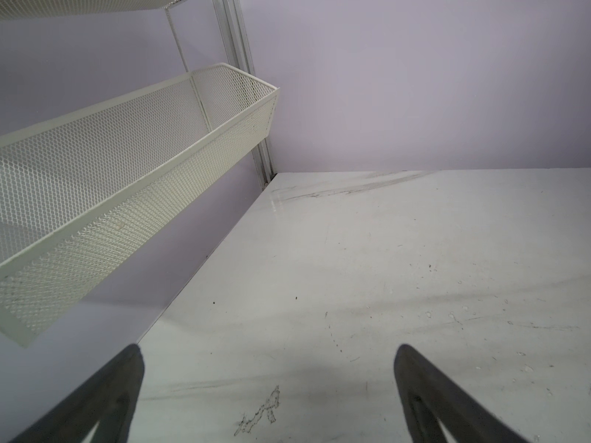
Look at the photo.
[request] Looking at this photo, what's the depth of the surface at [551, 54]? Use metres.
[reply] About 0.350 metres.
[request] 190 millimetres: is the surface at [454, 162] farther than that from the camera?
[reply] Yes.
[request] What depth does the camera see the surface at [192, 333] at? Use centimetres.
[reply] About 28.3 centimetres.
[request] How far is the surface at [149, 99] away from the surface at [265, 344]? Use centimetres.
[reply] About 29.9 centimetres.
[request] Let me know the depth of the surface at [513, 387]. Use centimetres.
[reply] About 20.1 centimetres.
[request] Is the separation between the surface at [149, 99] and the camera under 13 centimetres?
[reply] No.
